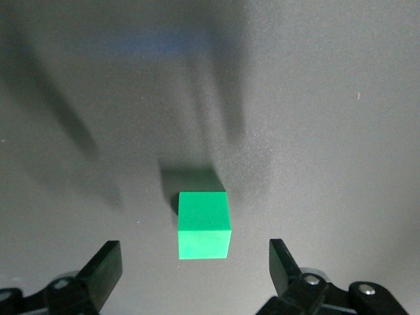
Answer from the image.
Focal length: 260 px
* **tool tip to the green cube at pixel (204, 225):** 0.020 m.
